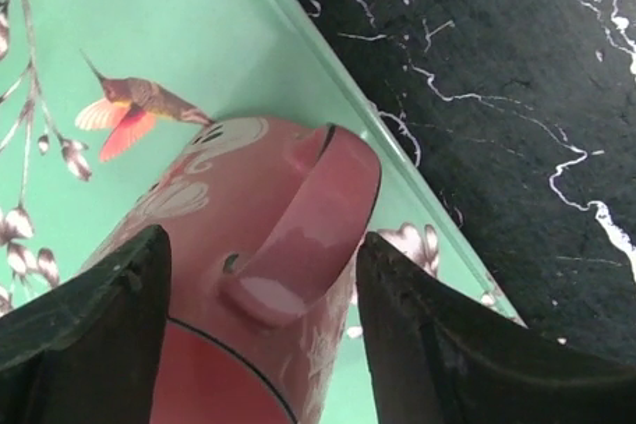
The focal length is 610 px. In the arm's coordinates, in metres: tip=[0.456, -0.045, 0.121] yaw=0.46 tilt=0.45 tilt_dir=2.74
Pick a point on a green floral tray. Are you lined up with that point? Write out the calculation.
Green floral tray: pixel (152, 9)
Where the gripper would land: (261, 239)
Offset right in the image ~ -0.077 m
Offset up in the image ~ 0.023 m
Image right, in the arm's axes = (cos(yaw), sin(yaw)) = (cos(0.46), sin(0.46)) = (0.896, 0.444)
Image up, in the arm's axes = (-sin(yaw), cos(yaw)) = (-0.444, 0.896)
Move = offset right * image right + offset up * image up = -0.077 * (0.896, 0.444) + 0.023 * (-0.444, 0.896) = (-0.079, -0.014) m
Target = tip + move = (0.456, -0.045) + (-0.079, -0.014) = (0.377, -0.059) m
Distance to move = sqrt((-0.079)**2 + (-0.014)**2) = 0.080 m
Lined up (within 0.02 m)? 0.080 >= 0.02, so no
